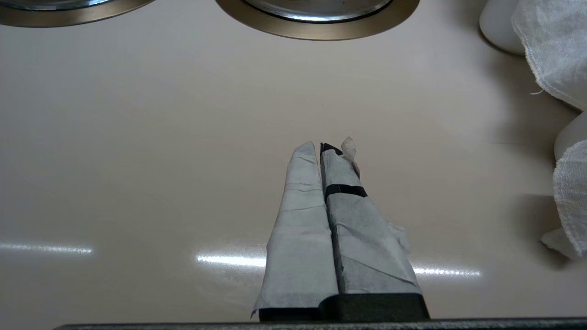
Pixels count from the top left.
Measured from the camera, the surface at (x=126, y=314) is 7.3 inches away.
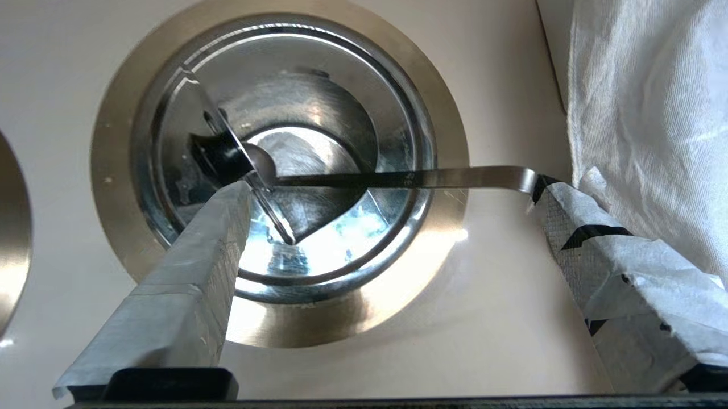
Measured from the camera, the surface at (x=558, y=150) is 14.1 inches away.
